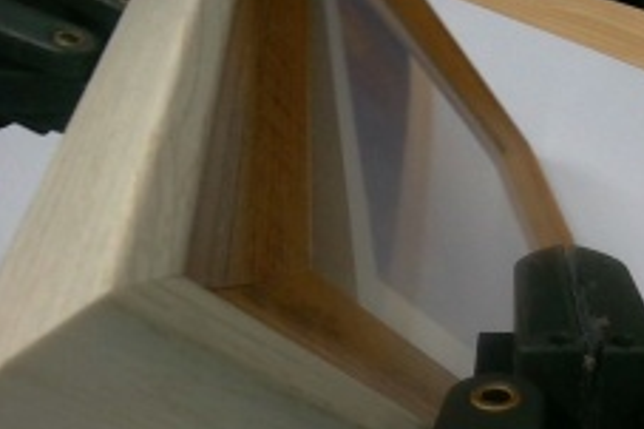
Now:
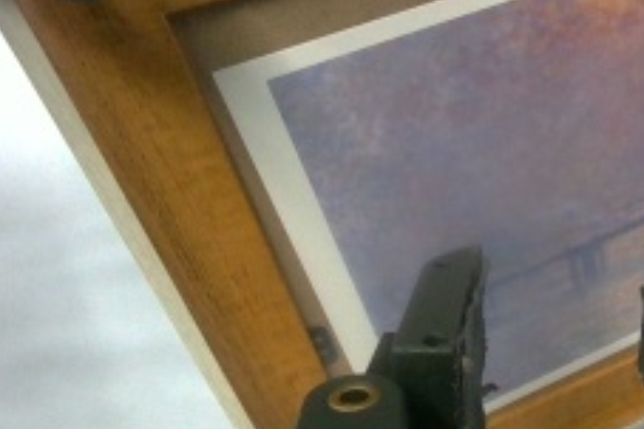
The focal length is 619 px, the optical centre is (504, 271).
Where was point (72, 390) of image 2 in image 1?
out of view
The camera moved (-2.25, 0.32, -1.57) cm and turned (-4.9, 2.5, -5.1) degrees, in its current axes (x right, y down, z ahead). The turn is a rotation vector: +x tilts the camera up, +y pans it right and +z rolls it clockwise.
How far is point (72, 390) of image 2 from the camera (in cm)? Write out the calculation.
In image 1: out of view, so can't triangulate
Depth by eye: about 26.1 cm
